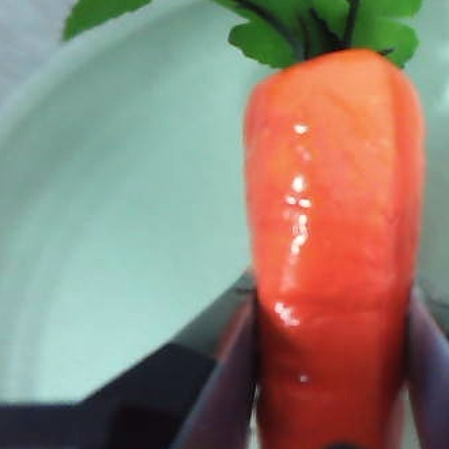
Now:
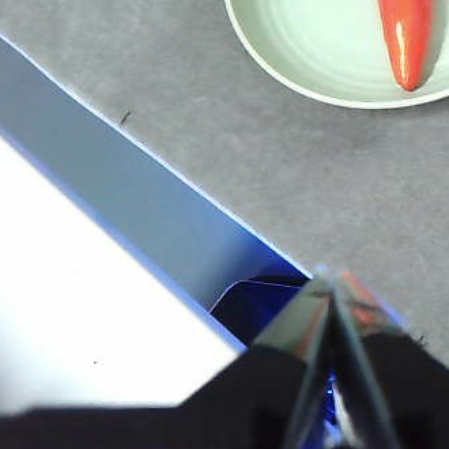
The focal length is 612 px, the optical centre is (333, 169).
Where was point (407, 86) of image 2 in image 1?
out of view
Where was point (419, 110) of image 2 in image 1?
out of view
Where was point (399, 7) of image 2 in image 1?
out of view
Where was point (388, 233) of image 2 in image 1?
out of view
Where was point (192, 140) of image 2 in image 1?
out of view
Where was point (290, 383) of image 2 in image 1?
on the gripper
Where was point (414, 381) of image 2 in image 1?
on the gripper
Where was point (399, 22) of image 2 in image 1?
out of view
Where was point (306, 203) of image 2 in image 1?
out of view
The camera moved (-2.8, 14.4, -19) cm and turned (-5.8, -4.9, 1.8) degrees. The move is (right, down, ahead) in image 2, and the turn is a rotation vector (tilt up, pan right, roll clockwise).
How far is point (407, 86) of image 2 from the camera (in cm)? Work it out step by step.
Match in image 1: out of view, so can't triangulate
Depth ≈ 30.7 cm
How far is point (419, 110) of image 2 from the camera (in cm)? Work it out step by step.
Match in image 1: out of view, so can't triangulate
Depth ≈ 32.1 cm
